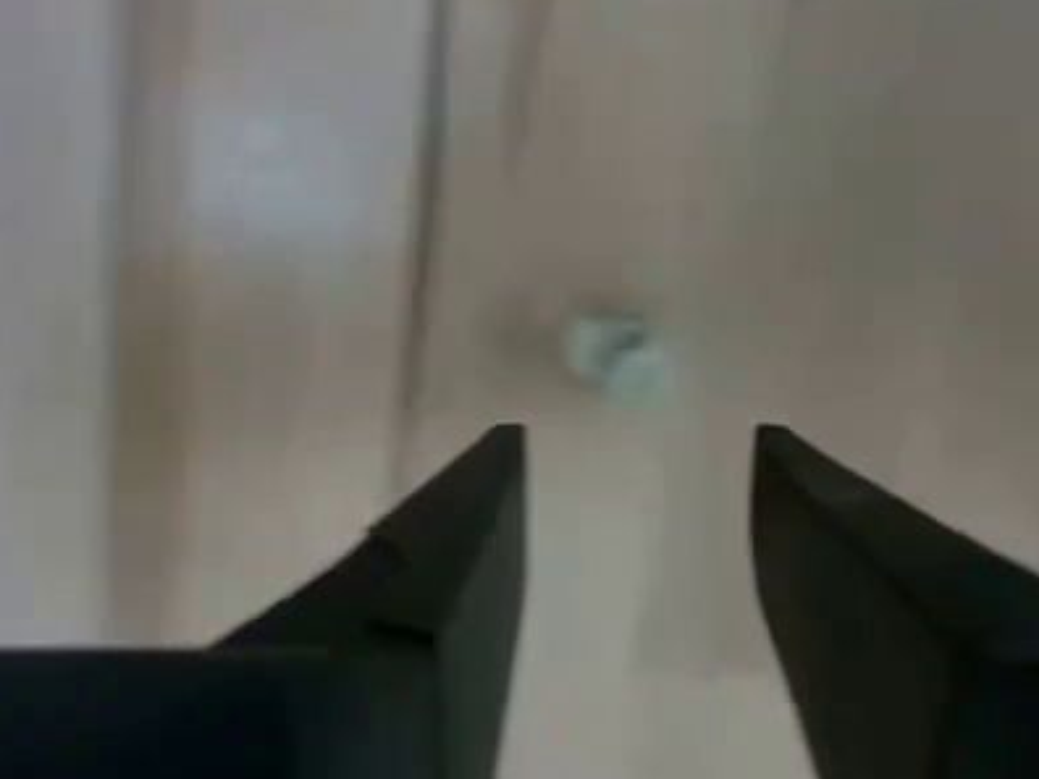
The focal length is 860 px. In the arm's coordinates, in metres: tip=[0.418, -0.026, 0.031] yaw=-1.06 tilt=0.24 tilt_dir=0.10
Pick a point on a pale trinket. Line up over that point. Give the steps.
Pale trinket: pixel (610, 355)
Where the gripper would land: (619, 416)
Offset right in the image: about -0.001 m
Offset up in the image: about 0.010 m
Image right, in the arm's axes = (cos(yaw), sin(yaw)) = (cos(-1.06), sin(-1.06)) = (0.489, -0.872)
Image up, in the arm's axes = (-sin(yaw), cos(yaw)) = (0.872, 0.489)
Move = offset right * image right + offset up * image up = -0.001 * (0.489, -0.872) + 0.010 * (0.872, 0.489) = (0.008, 0.006) m
Target = tip + move = (0.418, -0.026) + (0.008, 0.006) = (0.426, -0.020) m
Distance to move = sqrt(0.008^2 + 0.006^2) = 0.010 m
Lined up to begin with (within 0.02 m)? 0.010 < 0.02, so yes
